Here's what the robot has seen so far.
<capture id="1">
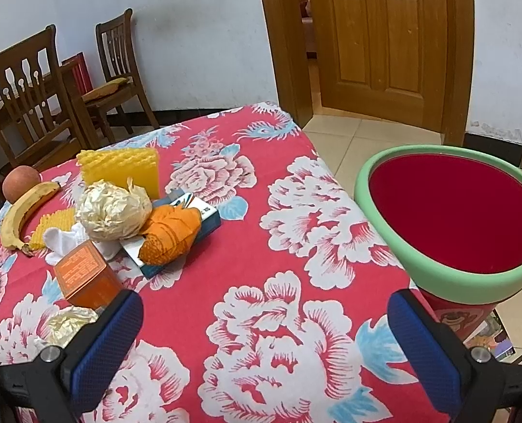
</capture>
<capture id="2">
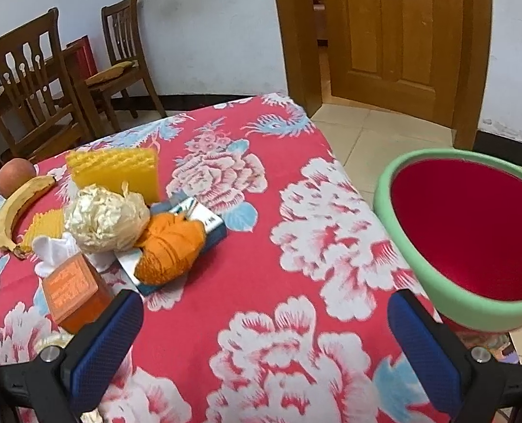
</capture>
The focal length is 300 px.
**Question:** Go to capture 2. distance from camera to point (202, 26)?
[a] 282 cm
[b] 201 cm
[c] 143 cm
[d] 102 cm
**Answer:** [c]

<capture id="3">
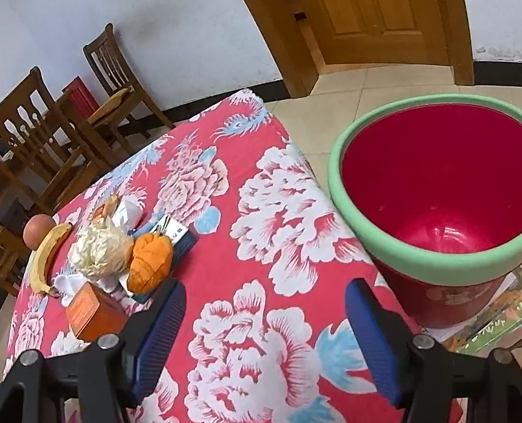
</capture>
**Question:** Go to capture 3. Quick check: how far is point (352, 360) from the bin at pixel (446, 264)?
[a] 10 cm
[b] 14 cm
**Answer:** [a]

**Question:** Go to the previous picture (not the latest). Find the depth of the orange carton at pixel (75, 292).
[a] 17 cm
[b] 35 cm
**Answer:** [a]

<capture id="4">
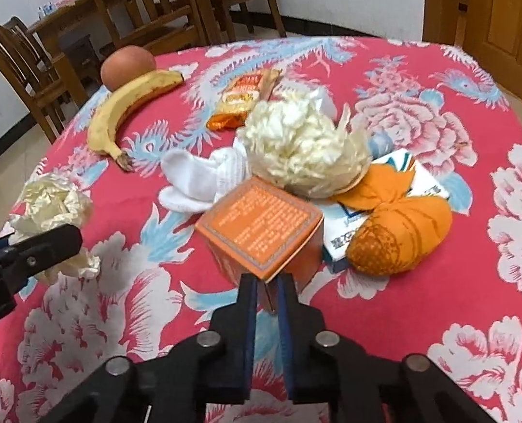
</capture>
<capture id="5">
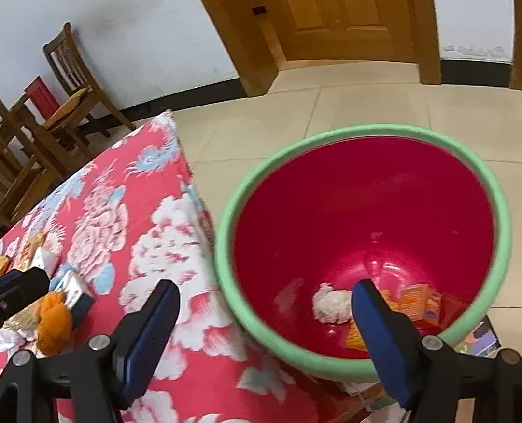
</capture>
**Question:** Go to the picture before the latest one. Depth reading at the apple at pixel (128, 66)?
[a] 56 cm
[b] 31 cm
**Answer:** [b]

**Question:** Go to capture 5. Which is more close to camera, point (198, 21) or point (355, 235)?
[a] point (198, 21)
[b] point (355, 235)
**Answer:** [b]

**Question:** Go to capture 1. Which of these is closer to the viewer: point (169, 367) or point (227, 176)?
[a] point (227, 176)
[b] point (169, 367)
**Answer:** [b]

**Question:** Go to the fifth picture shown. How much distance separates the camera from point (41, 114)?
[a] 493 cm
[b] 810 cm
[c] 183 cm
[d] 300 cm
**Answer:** [c]

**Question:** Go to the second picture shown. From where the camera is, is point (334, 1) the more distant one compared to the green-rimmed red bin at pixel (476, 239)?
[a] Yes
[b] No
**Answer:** [a]

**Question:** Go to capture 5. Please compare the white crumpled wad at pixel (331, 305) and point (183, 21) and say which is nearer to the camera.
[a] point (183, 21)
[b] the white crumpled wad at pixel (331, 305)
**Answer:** [b]

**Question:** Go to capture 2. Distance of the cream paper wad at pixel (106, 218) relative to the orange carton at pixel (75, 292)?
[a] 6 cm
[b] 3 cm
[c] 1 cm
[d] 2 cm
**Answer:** [a]

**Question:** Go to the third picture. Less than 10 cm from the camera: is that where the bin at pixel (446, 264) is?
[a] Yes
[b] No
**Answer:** [b]

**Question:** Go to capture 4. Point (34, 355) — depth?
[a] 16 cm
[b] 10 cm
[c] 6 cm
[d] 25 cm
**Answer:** [a]

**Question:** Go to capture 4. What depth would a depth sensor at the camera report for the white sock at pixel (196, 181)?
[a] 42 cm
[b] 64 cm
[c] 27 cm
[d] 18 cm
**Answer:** [d]

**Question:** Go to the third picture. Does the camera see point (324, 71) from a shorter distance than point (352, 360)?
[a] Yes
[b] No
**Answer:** [b]

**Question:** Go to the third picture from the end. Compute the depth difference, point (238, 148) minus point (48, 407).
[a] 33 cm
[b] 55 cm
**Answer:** [a]

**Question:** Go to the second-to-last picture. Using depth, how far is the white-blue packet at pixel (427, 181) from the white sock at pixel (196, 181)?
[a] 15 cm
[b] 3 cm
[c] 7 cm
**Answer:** [a]

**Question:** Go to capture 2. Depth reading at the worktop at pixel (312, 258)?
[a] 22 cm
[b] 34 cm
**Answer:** [a]

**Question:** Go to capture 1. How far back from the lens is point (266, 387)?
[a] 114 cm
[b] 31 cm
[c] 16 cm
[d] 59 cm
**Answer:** [c]

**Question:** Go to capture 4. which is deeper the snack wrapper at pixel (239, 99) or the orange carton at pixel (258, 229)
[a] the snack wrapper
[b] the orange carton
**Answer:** [a]

